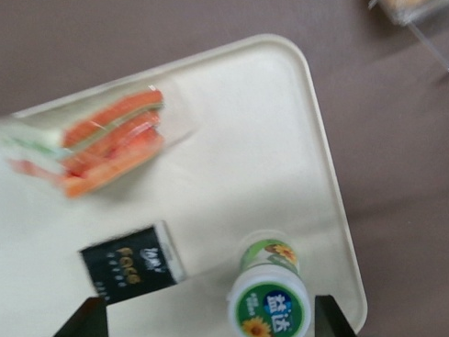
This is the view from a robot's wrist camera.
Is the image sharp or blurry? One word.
Blurry
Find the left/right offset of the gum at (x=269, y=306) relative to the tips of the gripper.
31 millimetres to the right to line up with the gum at (x=269, y=306).
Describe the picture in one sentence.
A pale tray on a brownish surface holds an orange-and-green item in clear plastic, a small black packet and a white container with a green label.
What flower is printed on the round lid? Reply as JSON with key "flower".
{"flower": "sunflower"}
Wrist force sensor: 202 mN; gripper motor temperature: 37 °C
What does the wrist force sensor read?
202 mN
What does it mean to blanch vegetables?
Boil briefly, then chill in ice water
